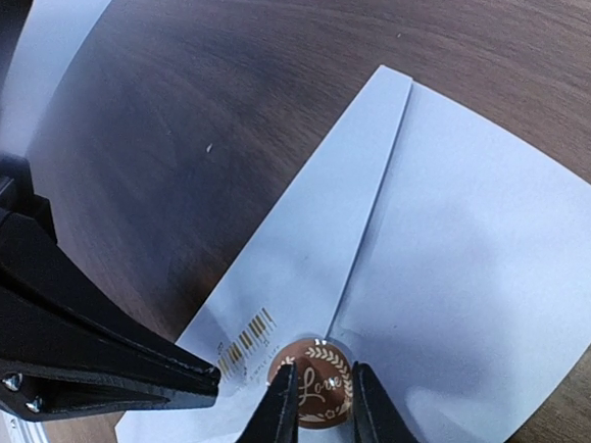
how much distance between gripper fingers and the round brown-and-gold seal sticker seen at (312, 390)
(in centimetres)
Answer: 0.5
